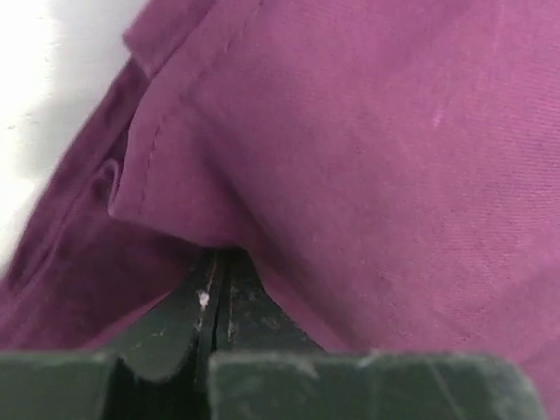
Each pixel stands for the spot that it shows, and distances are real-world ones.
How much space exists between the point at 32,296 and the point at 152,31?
0.070 meters

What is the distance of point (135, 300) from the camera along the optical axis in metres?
0.144

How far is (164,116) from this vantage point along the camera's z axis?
121mm

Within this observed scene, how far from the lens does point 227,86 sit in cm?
12.7

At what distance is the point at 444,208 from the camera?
166 mm

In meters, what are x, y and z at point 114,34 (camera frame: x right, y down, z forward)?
(-0.034, -0.036, 0.104)

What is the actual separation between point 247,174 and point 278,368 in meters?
0.109

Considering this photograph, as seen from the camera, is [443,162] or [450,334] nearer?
[443,162]

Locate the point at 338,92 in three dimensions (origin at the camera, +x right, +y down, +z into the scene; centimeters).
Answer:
(1.5, -3.0, 13.5)

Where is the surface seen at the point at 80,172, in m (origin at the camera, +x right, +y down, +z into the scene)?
(-0.046, -0.009, 0.117)

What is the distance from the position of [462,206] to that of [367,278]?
0.038 meters

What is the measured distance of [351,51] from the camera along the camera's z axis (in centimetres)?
13.2

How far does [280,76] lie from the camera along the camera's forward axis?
12.9 cm

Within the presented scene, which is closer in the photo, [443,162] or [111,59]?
[111,59]

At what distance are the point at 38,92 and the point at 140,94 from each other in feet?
0.077

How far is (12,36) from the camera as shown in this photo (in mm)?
95

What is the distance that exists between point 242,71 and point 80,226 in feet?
0.178

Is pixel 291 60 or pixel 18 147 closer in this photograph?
pixel 18 147

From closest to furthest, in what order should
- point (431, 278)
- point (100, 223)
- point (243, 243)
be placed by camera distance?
point (100, 223), point (243, 243), point (431, 278)

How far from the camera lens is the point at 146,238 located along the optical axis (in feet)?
0.451

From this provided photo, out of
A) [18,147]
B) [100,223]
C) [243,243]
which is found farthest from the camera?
[243,243]

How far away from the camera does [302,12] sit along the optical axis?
0.403 feet

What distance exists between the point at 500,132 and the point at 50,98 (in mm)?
130
